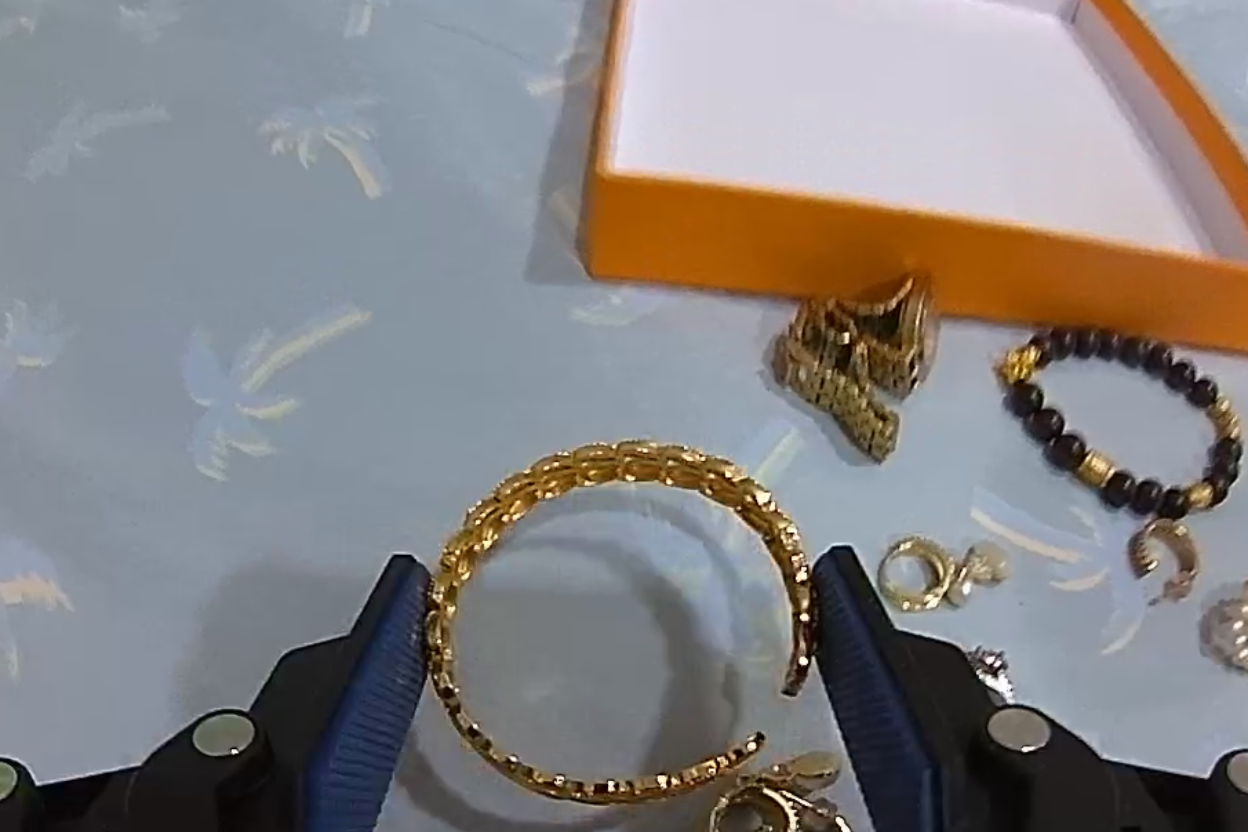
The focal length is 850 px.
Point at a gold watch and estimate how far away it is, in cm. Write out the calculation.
Location: (855, 345)
Edges: (786, 327), (919, 383)
Apparent size = √((919 - 786)² + (383 - 327)²) = 144 px
Actual size ≈ 3.2 cm
Distance = focal length × actual size / apparent size = 850 × 3.2 / 144 = 18.9 cm
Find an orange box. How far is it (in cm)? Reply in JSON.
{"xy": [945, 265], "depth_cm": 18.9}
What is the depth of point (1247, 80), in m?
0.324
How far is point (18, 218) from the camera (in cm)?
20.6
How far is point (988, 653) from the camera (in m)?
0.138
